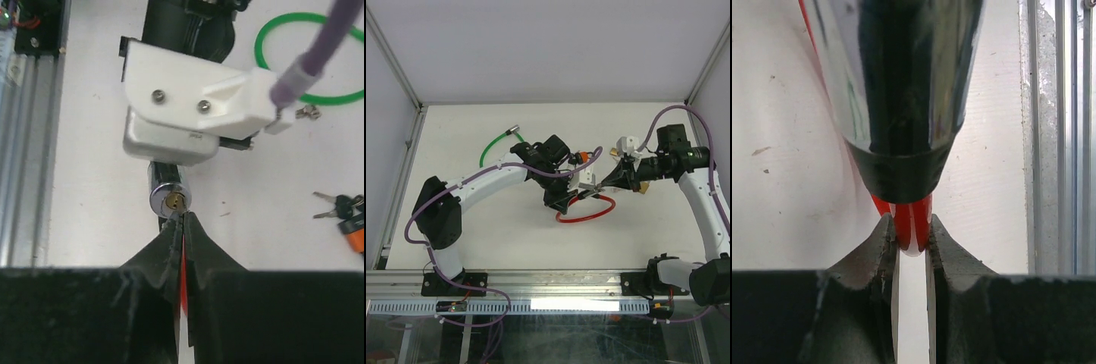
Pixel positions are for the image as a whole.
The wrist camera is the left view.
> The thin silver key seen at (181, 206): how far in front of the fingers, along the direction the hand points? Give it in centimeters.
~1.8 centimetres
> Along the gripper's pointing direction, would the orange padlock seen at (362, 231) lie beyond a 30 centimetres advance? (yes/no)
No
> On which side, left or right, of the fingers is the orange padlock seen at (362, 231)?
Right
